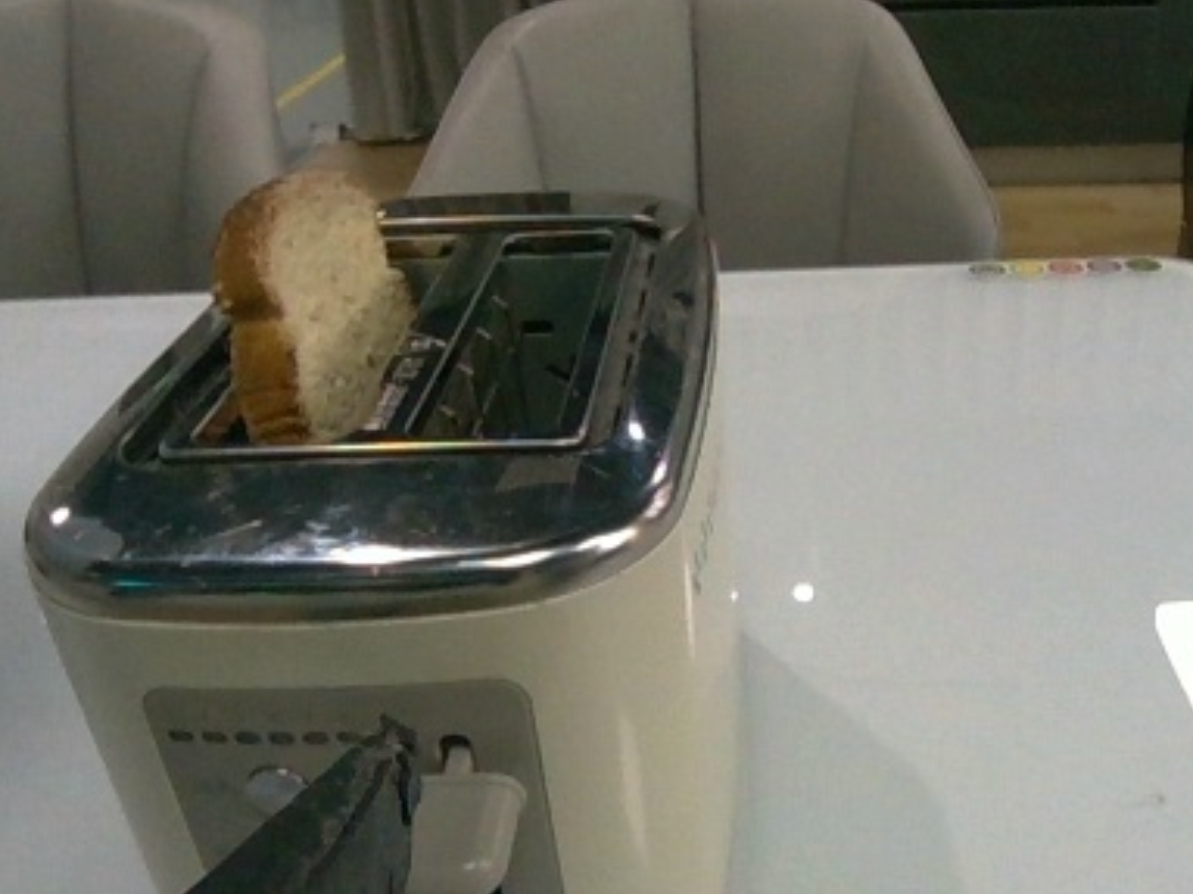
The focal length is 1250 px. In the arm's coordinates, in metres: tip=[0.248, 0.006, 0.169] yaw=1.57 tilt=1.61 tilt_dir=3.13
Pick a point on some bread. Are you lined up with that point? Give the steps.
Bread: pixel (309, 291)
Spot straight below the gripper: below the picture
Error right in the picture ≈ -0.138 m
Error up in the picture ≈ 0.250 m
Picture right, in the arm's axes = (cos(yaw), sin(yaw)) = (cos(1.57), sin(1.57)) = (0.001, 1.000)
Picture up, in the arm's axes = (-sin(yaw), cos(yaw)) = (-1.000, 0.001)
Move = error right × picture right + error up × picture up = -0.138 × (0.001, 1.000) + 0.250 × (-1.000, 0.001) = (-0.250, -0.138) m
Target = tip + move = (0.248, 0.006) + (-0.250, -0.138) = (-0.002, -0.132) m
Length of the move = √((-0.250)² + (-0.138)²) = 0.286 m
Lined up (within 0.02 m)? 0.286 ≥ 0.02, so no
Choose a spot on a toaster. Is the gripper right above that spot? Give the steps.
Toaster: pixel (490, 571)
Spot straight below the gripper: below the picture
Error right in the picture ≈ -0.067 m
Error up in the picture ≈ 0.135 m
Picture right, in the arm's axes = (cos(yaw), sin(yaw)) = (cos(1.57), sin(1.57)) = (0.001, 1.000)
Picture up, in the arm's axes = (-sin(yaw), cos(yaw)) = (-1.000, 0.001)
Move = error right × picture right + error up × picture up = -0.067 × (0.001, 1.000) + 0.135 × (-1.000, 0.001) = (-0.135, -0.067) m
Target = tip + move = (0.248, 0.006) + (-0.135, -0.067) = (0.113, -0.061) m
Length of the move = √((-0.135)² + (-0.067)²) = 0.151 m
Lined up (within 0.02 m)? 0.151 ≥ 0.02, so no
